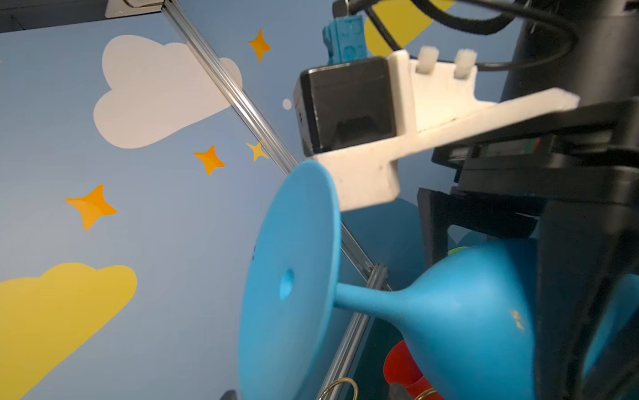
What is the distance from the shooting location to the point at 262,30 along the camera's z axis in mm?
715

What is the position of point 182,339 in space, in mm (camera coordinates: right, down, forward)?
(-239, 229, 514)

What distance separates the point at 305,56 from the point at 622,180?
68.7 centimetres

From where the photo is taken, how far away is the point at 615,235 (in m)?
0.086

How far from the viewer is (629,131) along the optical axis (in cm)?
8.9

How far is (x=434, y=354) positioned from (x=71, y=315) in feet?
1.715

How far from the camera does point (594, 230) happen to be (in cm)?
9.0

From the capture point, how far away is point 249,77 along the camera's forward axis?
2.569 ft

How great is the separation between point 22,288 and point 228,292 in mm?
308

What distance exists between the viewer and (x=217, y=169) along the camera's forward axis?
693 mm

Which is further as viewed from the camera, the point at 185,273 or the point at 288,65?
the point at 288,65

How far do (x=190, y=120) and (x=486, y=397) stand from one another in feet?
2.352

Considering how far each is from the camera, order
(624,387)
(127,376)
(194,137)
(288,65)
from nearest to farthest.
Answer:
(624,387) < (127,376) < (194,137) < (288,65)

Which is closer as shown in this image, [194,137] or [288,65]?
[194,137]

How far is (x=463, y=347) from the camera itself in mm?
106

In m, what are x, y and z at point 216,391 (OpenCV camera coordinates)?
(-0.185, 0.319, 0.520)

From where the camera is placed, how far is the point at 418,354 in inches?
4.58

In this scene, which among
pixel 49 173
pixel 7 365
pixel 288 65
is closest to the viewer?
pixel 7 365

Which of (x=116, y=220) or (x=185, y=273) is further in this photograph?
(x=185, y=273)

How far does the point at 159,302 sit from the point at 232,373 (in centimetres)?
18.2

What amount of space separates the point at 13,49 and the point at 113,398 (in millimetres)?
541

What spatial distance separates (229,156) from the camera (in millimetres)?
730

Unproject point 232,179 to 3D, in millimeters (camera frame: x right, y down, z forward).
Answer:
(-205, -39, 711)
